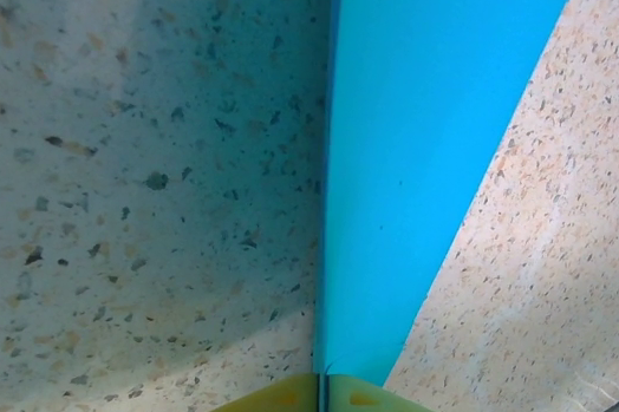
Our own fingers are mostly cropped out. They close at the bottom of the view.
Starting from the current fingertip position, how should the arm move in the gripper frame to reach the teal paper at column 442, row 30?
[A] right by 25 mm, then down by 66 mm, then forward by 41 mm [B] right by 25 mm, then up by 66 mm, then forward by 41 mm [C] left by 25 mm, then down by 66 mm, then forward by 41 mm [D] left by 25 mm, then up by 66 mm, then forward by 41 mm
[B]
